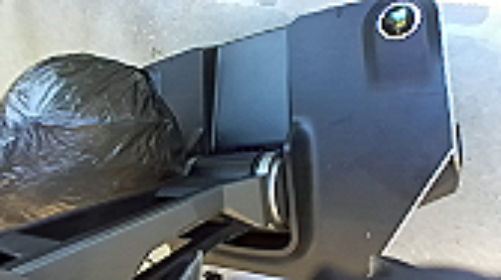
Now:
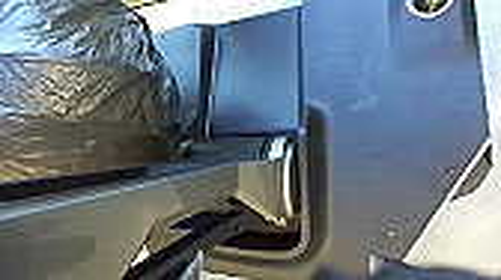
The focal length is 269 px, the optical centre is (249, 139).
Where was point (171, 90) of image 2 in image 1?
[171, 129]
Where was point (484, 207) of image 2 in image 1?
[468, 204]
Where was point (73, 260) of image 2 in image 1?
out of view
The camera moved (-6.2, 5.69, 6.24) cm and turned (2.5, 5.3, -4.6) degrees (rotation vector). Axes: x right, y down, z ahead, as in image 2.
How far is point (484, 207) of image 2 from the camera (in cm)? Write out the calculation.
Same point in image 1: (468, 204)
Lens distortion: small
With the camera's turn undone = (468, 204) rotated by (-2.5, -5.3, 4.6) degrees = (426, 227)
Parallax in x = 426 - 484 = -58 px
Pixels from centre = 426 - 249 = 177 px
Depth = (focal length * move right - pixels from centre * move ahead) / parallax = (269 * (-6.2) - 177 * 6.24) / (-58) = (-1667.8 - 1104.48) / (-58) = -2772.28 / (-58) = 47.8 cm
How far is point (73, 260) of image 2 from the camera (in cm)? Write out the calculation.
Same point in image 1: out of view, so can't triangulate
Estimated depth: about 13.6 cm
